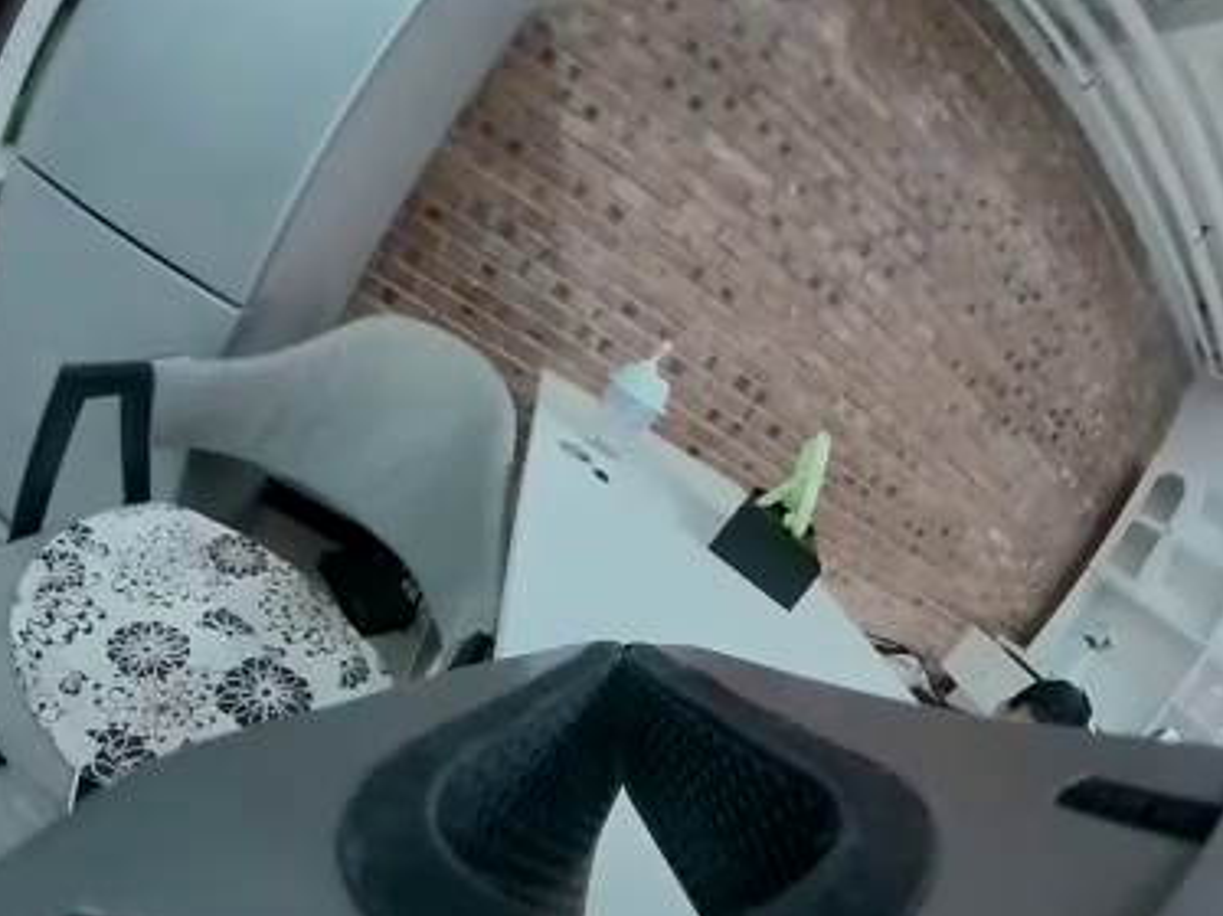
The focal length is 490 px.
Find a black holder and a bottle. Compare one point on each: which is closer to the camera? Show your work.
Black holder: pixel (757, 544), depth ≈ 64.3 cm
Bottle: pixel (632, 407), depth ≈ 76.6 cm
Comparison: 64.3 < 76.6
Closer to the camera: black holder
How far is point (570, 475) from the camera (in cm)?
60.6
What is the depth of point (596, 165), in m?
1.143
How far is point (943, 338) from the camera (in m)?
1.436
